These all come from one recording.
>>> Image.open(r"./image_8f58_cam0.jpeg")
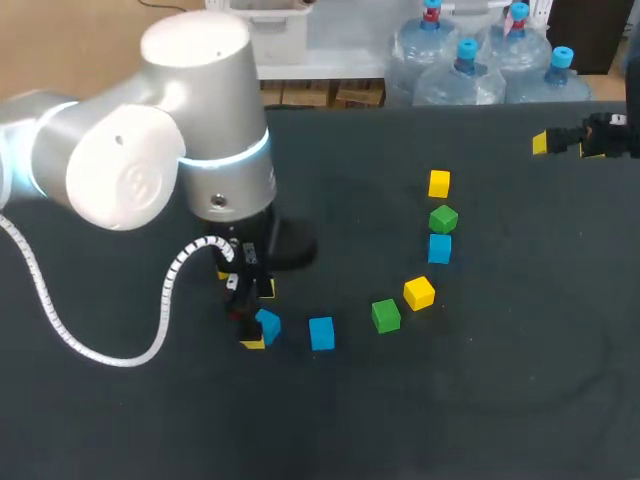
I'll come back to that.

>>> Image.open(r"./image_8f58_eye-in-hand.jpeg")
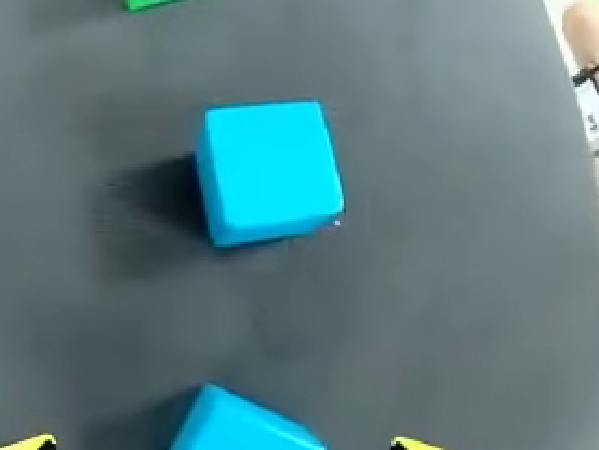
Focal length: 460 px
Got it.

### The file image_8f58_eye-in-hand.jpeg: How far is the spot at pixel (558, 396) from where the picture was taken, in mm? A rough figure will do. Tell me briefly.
Maybe 163 mm.

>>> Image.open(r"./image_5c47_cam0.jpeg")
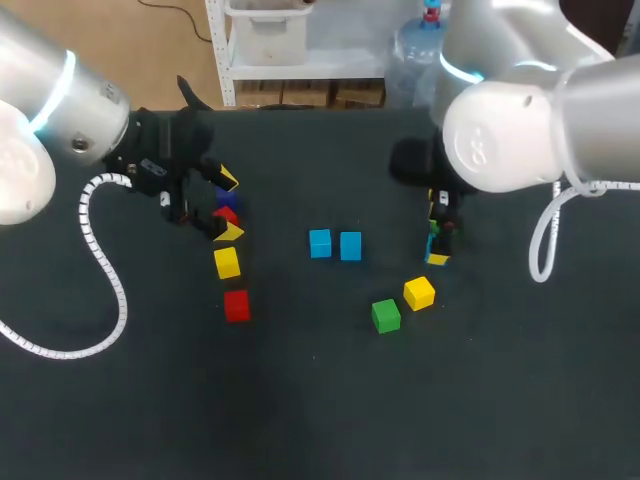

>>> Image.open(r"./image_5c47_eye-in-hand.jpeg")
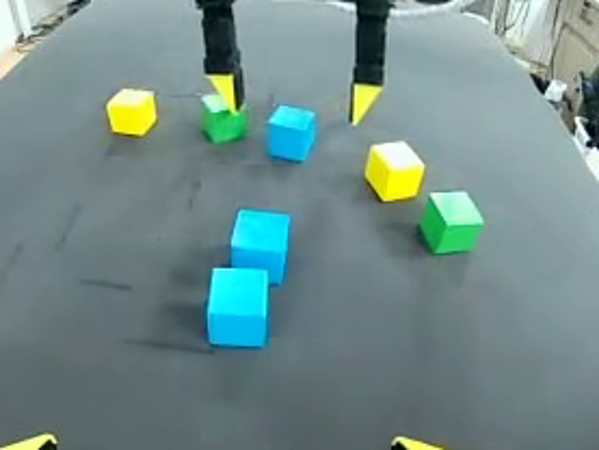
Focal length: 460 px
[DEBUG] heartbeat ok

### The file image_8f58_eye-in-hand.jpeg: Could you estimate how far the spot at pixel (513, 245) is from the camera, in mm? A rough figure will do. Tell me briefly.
166 mm from the camera.

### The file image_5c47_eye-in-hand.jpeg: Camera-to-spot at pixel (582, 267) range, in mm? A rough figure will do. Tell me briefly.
It's 310 mm away.

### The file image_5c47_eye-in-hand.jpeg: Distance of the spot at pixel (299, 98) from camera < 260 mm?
no

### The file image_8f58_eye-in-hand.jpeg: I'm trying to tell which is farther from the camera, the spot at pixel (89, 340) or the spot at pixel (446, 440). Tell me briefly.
Farther: the spot at pixel (446, 440)

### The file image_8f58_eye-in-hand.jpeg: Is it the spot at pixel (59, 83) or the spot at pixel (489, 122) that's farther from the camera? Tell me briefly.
I'd go with the spot at pixel (489, 122).

